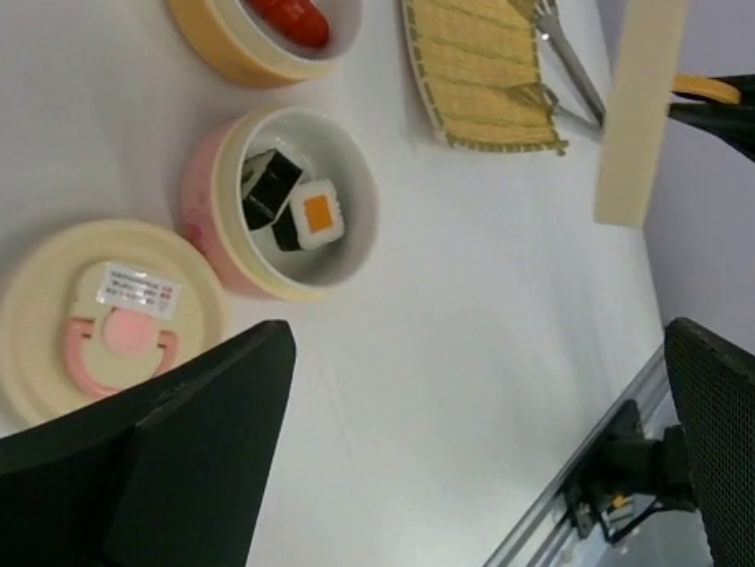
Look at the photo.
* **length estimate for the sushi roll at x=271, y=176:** 42mm
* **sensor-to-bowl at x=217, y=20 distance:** 349mm
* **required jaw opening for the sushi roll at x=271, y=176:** 25mm
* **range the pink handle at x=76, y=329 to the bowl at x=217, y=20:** 176mm
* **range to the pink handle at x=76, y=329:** 301mm
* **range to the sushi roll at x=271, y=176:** 354mm
